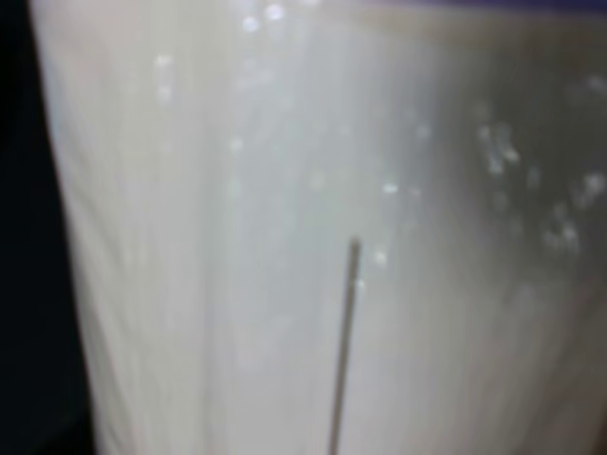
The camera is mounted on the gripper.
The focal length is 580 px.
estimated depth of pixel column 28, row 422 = 13.1in.
